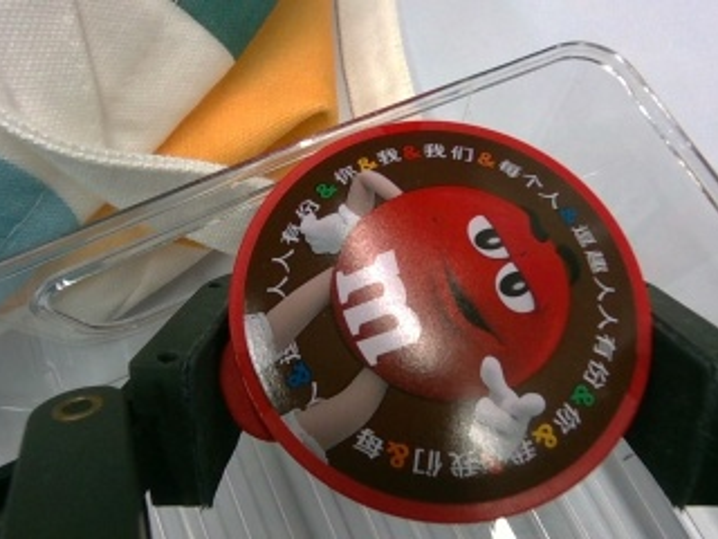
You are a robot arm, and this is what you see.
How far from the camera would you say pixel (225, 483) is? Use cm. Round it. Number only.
14
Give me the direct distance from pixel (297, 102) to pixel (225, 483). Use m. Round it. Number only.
0.11
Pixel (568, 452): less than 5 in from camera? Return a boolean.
true
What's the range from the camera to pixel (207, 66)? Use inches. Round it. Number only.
5
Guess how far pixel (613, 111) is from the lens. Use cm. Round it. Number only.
18
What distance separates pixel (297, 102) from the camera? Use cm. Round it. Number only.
13
